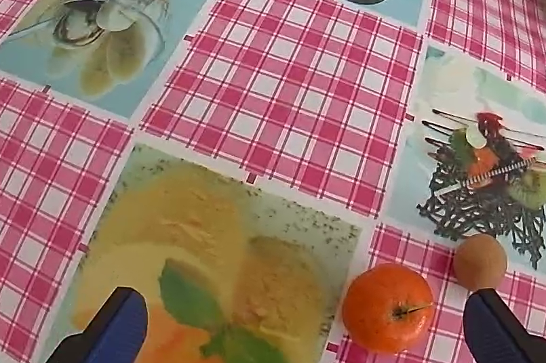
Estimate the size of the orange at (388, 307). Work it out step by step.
Actual size ≈ 3.6 cm
Opposite edges: (367, 349), (408, 268)
Apparent size = sqrt((408 - 367)^2 + (349 - 268)^2) = 91 px
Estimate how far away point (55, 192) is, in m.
0.174
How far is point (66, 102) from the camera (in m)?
0.191
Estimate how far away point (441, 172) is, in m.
0.210
